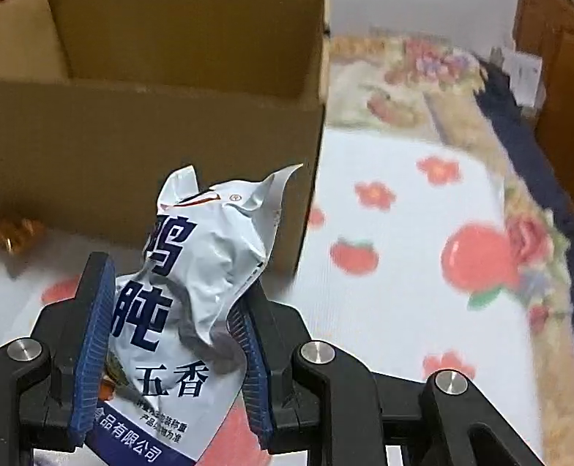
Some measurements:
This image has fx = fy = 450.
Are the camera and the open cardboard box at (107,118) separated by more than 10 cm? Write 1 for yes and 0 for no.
1

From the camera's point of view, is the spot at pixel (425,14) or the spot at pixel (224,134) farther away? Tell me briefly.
The spot at pixel (425,14) is more distant.

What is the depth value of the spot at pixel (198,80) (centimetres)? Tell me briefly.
43.2 cm.

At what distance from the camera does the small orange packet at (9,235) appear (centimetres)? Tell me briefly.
Somewhere near 25.1 cm.

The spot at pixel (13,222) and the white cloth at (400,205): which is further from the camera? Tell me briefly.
The white cloth at (400,205) is further.

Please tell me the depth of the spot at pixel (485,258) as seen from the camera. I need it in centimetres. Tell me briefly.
Close to 31.0 cm.

